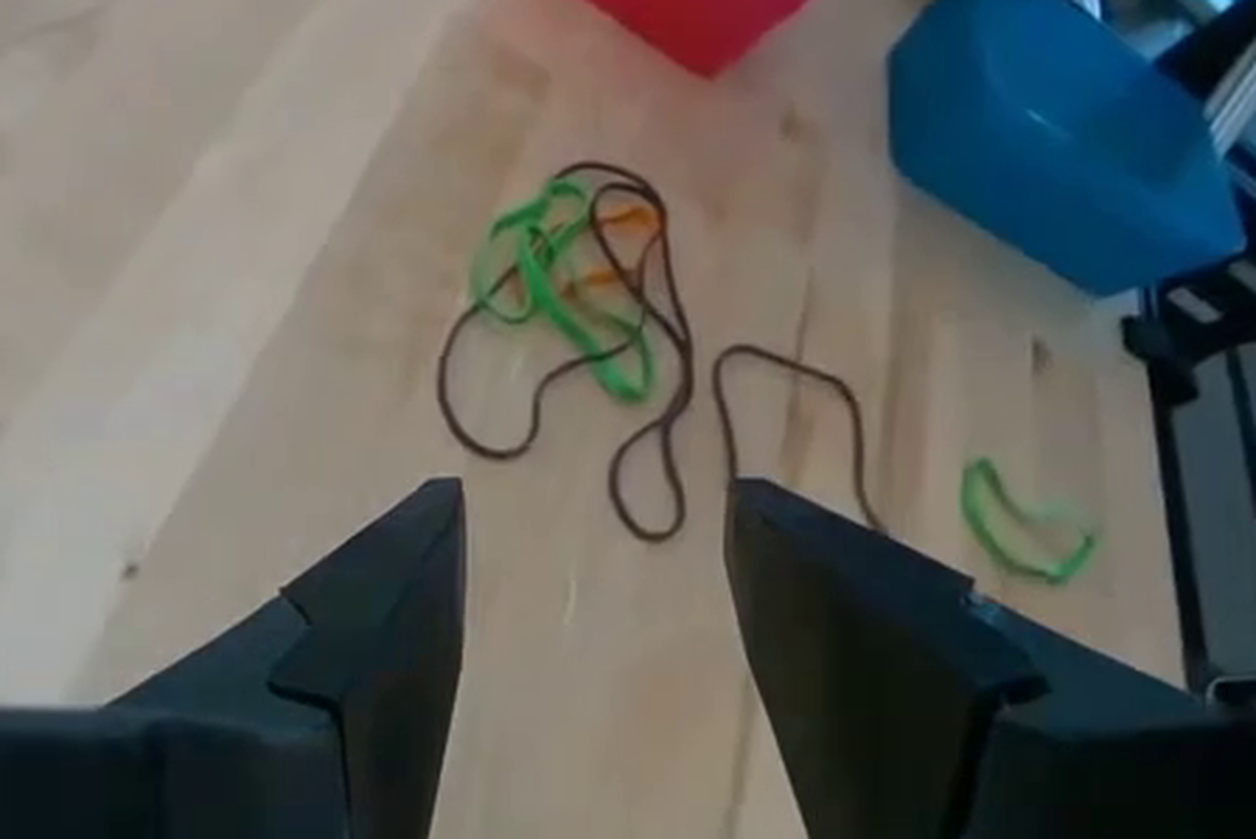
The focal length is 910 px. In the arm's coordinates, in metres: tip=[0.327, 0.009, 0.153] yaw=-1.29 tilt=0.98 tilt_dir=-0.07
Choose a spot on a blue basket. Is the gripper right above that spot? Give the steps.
Blue basket: at (1047, 133)
Where the gripper would land: (274, 737)
Error right in the image ≈ 0.306 m
Error up in the image ≈ 0.277 m
Image right, in the arm's axes = (cos(yaw), sin(yaw)) = (cos(-1.29), sin(-1.29)) = (0.277, -0.961)
Image up, in the arm's axes = (-sin(yaw), cos(yaw)) = (0.961, 0.277)
Move = error right · image right + error up · image up = 0.306 · (0.277, -0.961) + 0.277 · (0.961, 0.277) = (0.351, -0.217) m
Goal = tip + move = (0.327, 0.009) + (0.351, -0.217) = (0.678, -0.208) m
Distance to move = √(0.351² + (-0.217)²) = 0.413 m
Lined up (within 0.02 m)? 0.413 ≥ 0.02, so no
